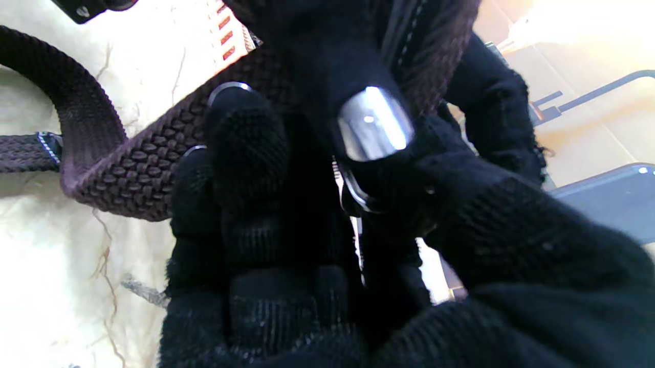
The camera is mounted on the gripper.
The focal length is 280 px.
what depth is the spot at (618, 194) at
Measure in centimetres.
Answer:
Approximately 29.8cm
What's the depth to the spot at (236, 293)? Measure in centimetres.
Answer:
Approximately 8.4cm
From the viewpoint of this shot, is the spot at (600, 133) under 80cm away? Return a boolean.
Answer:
True
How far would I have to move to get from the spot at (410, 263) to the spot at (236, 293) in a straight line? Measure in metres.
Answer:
Approximately 0.067m
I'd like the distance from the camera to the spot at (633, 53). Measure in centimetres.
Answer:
Approximately 35.5cm
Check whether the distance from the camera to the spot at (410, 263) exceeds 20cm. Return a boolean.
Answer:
False
